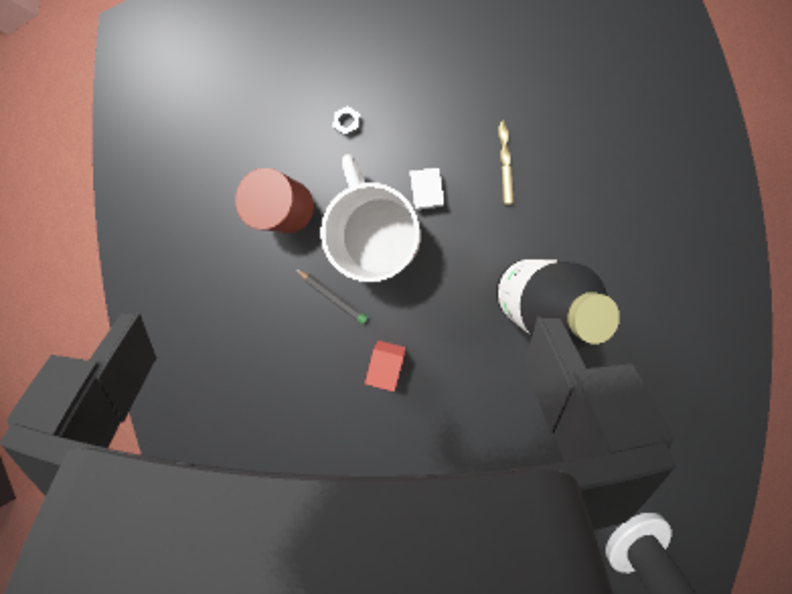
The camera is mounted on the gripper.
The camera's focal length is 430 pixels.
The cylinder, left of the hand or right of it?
Left.

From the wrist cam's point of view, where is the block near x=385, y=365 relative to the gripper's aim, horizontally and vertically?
Right: 0.019 meters and down: 0.220 meters.

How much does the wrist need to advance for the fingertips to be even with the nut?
0.368 meters.

